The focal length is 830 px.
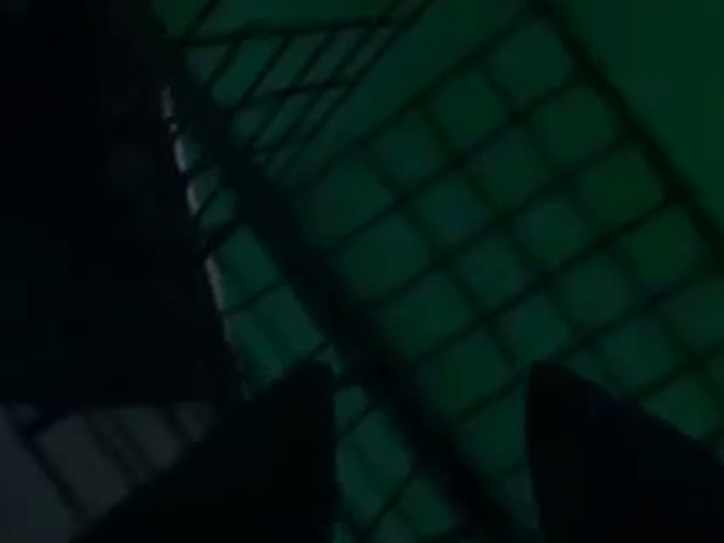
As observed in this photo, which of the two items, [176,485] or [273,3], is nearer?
[176,485]

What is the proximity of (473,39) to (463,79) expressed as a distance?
1.5 cm

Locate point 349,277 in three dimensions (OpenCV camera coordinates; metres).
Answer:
(-0.005, 0.003, 0.342)

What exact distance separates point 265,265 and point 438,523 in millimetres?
132

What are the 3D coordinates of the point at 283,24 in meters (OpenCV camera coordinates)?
(-0.032, -0.099, 0.329)

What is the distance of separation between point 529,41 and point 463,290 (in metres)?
0.098

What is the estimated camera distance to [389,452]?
352mm

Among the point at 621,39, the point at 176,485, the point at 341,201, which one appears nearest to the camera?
the point at 176,485

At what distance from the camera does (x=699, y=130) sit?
0.294 metres

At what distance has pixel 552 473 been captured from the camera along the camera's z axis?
0.313 ft

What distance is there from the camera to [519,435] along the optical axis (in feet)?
1.097

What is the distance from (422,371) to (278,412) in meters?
0.257

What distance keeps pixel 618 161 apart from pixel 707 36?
52mm

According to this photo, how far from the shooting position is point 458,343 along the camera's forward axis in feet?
1.095

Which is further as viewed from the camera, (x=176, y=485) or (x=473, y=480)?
(x=473, y=480)

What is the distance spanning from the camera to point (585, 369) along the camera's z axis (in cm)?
32.2

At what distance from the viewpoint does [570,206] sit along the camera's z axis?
1.021ft

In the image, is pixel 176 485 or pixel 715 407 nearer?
pixel 176 485

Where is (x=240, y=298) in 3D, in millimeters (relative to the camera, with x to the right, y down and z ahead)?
(-53, 11, 358)

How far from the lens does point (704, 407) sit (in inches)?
12.28

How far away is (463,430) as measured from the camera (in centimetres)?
34.1

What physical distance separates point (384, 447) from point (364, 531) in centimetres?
4.1

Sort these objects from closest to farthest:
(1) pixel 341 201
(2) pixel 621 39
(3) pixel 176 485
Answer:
(3) pixel 176 485, (2) pixel 621 39, (1) pixel 341 201
